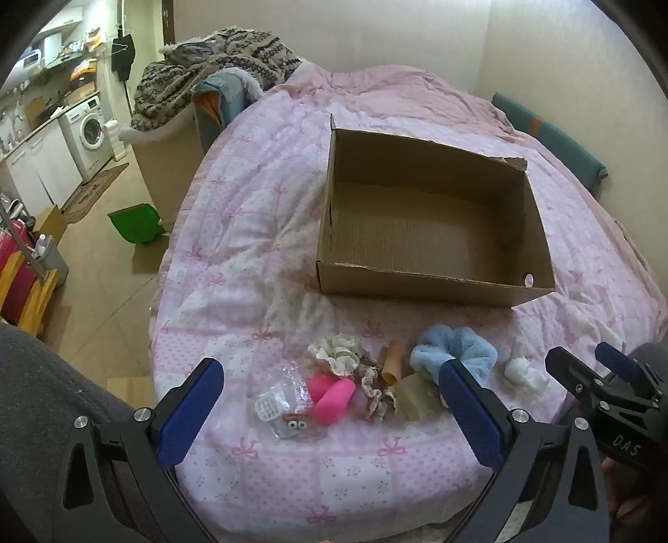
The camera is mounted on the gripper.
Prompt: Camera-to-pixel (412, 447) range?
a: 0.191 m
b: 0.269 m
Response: a

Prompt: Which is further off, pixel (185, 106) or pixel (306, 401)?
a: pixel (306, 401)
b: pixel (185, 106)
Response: b

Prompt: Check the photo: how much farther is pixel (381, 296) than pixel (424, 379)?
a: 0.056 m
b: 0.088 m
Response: b

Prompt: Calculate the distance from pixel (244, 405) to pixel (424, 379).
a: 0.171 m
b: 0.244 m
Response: a

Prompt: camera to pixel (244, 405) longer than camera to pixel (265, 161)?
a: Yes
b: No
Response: b

